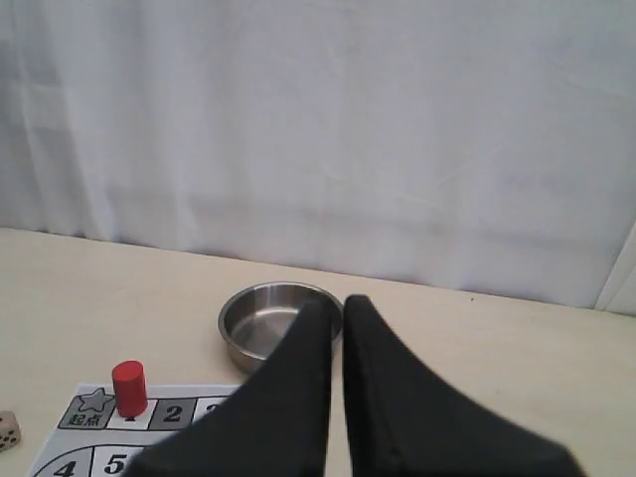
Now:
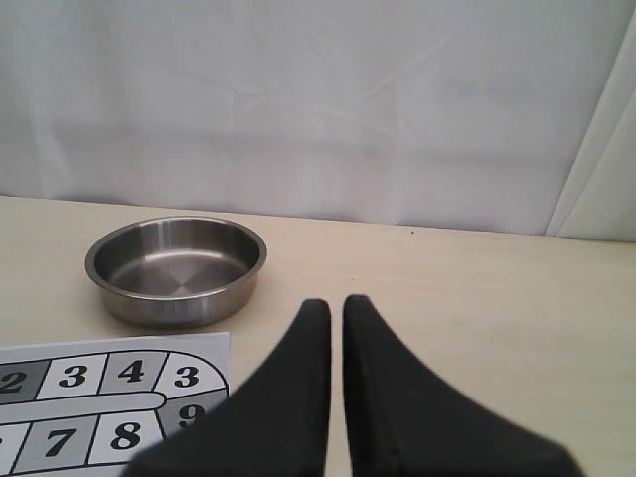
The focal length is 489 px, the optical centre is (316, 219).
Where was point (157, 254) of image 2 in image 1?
[265, 311]
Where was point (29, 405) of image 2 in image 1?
hidden
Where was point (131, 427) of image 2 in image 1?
hidden
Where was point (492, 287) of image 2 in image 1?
[535, 360]
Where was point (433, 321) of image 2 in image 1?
[479, 389]
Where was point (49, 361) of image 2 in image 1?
[196, 399]
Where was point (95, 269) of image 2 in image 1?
[225, 329]
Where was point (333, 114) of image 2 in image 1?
[407, 200]
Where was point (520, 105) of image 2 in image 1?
[572, 201]
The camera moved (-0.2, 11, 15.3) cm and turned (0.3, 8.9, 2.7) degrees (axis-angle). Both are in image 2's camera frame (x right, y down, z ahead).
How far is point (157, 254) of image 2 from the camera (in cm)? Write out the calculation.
Match in image 1: (265, 311)
Lens distortion: small
Without the rotation = (265, 311) rotated by (-0.3, -8.9, -2.7) degrees = (191, 320)
Parallax in y = 320 - 254 = 66 px
Pixels from centre = 320 - 219 = 101 px
Depth = (focal length × move down - pixels from centre × move ahead) / parallax = (489 × 11 - 101 × 15.3) / 66 = (5379 - 1545.3) / 66 = 3833.7 / 66 = 58.1 cm
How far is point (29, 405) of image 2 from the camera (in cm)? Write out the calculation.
Match in image 1: hidden, so can't triangulate
Estimated depth ≈ 37.3 cm
